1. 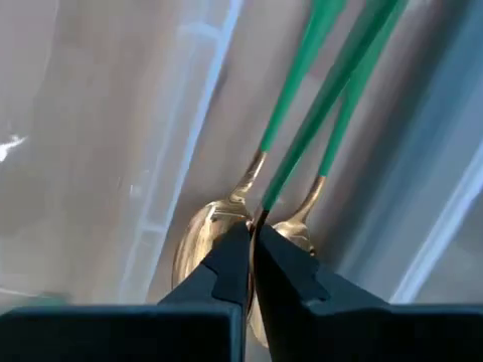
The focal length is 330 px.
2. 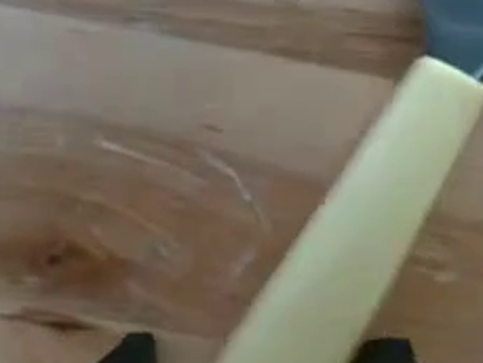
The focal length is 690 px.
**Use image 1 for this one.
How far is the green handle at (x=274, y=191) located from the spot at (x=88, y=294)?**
Roughly 106 mm.

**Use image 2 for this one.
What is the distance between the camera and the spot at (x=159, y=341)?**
Roughly 99 mm.

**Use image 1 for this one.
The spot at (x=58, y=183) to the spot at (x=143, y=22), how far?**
Roughly 79 mm.

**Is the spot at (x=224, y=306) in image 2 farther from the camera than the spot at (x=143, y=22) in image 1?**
No.

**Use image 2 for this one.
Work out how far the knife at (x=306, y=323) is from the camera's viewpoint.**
Roughly 92 mm.

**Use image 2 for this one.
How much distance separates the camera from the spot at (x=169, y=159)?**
Roughly 94 mm.

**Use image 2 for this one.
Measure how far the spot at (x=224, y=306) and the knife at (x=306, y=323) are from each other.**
Roughly 13 mm.

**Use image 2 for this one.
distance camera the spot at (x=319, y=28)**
Roughly 93 mm.

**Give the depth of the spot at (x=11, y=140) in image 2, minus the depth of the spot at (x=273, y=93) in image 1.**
-58 mm.

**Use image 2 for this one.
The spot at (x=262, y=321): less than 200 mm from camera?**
Yes.

